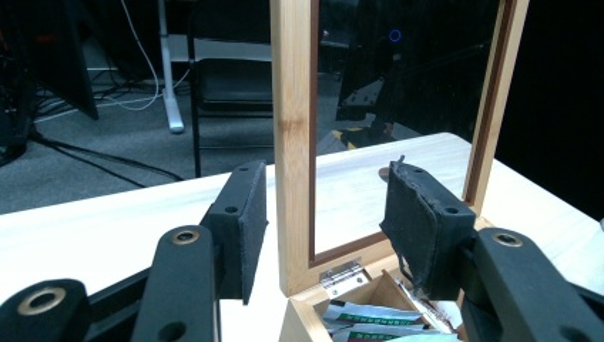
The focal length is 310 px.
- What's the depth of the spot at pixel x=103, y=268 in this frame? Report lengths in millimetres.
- It's 289 mm away.
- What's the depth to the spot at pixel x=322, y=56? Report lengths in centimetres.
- It's 17.9 cm away.
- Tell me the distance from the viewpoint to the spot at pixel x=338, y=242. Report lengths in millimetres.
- I'd estimate 235 mm.
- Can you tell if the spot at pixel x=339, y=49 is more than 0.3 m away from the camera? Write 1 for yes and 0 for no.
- 0
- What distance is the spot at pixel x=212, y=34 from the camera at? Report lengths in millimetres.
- That's 1037 mm.
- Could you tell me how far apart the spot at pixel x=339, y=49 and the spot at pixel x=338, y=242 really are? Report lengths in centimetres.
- ~13.7 cm
